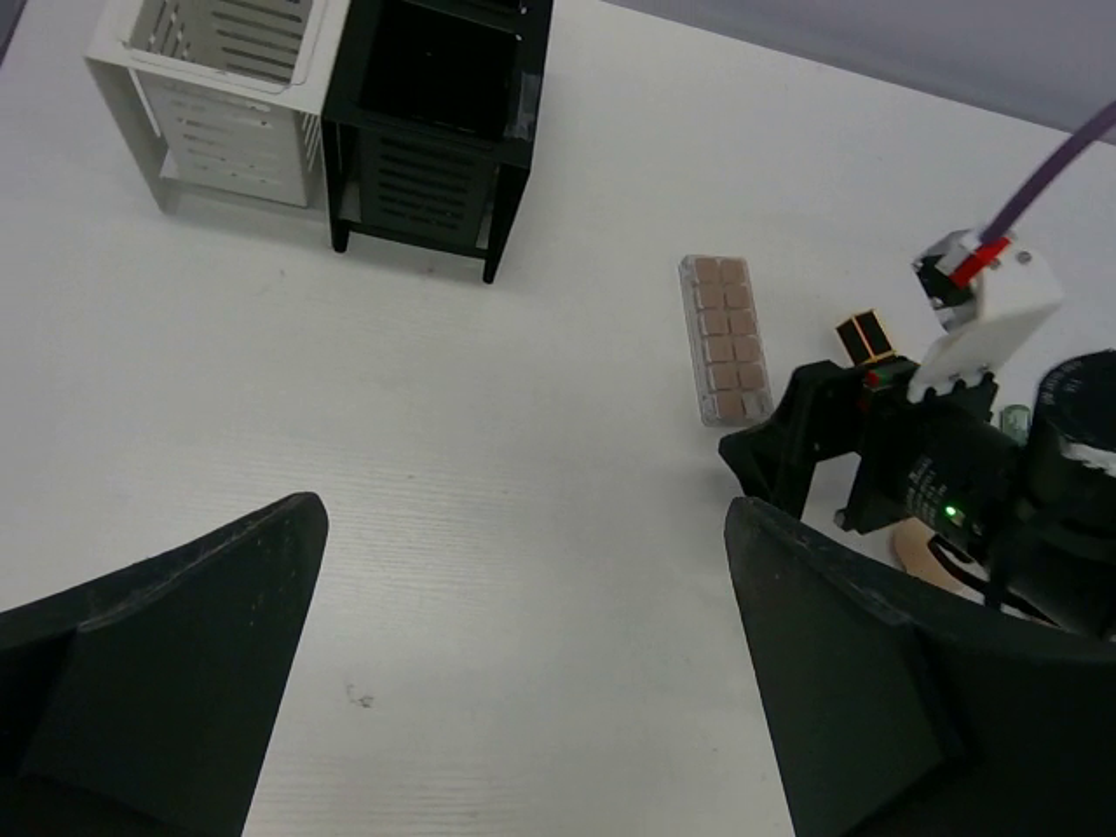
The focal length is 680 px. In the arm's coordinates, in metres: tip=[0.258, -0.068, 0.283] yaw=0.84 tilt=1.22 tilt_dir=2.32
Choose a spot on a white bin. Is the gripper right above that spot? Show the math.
White bin: at (218, 89)
Going straight down, the gripper lands at: (430, 599)
Error right in the picture ≈ -0.126 m
Error up in the picture ≈ 0.224 m
Picture right, in the arm's axes = (cos(yaw), sin(yaw)) = (cos(0.84), sin(0.84)) = (0.667, 0.745)
Picture up, in the arm's axes = (-sin(yaw), cos(yaw)) = (-0.745, 0.667)
Move = error right · picture right + error up · picture up = -0.126 · (0.667, 0.745) + 0.224 · (-0.745, 0.667) = (-0.251, 0.056) m
Goal = tip + move = (0.258, -0.068) + (-0.251, 0.056) = (0.007, -0.012) m
Length of the move = √((-0.251)² + 0.056²) = 0.257 m
Lined up (within 0.02 m)? 0.257 ≥ 0.02, so no
